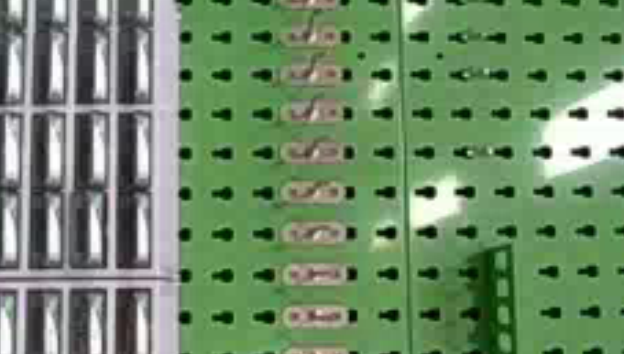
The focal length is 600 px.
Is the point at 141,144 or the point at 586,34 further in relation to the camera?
the point at 586,34

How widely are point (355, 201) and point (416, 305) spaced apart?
5.69 inches

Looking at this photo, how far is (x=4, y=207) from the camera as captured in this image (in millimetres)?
538

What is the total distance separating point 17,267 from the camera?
1.735 feet

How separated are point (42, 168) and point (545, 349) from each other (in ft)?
1.981

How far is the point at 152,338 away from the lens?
0.529 m

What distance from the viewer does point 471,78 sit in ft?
2.557

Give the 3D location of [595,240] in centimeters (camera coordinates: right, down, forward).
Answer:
(34.5, 7.9, 75.1)

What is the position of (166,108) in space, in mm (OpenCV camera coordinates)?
(-157, -73, 637)

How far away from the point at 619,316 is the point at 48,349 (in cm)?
65.2

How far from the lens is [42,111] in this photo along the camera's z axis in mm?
561

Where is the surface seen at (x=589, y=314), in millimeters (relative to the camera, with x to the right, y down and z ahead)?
(340, 171, 746)

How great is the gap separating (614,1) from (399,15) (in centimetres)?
28.1

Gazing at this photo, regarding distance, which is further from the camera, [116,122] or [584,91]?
[584,91]

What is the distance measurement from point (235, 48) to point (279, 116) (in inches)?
4.06

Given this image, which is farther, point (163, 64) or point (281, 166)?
point (281, 166)

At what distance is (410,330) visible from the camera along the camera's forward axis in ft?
2.313

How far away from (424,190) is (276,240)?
19.7 cm

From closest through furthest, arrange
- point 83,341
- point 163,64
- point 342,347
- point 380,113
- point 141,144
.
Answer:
point 83,341, point 141,144, point 163,64, point 342,347, point 380,113

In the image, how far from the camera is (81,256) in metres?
0.537

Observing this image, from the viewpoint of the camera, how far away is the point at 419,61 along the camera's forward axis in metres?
0.773

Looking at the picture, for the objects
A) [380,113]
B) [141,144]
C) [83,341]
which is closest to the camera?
[83,341]

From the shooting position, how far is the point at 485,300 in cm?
71.4
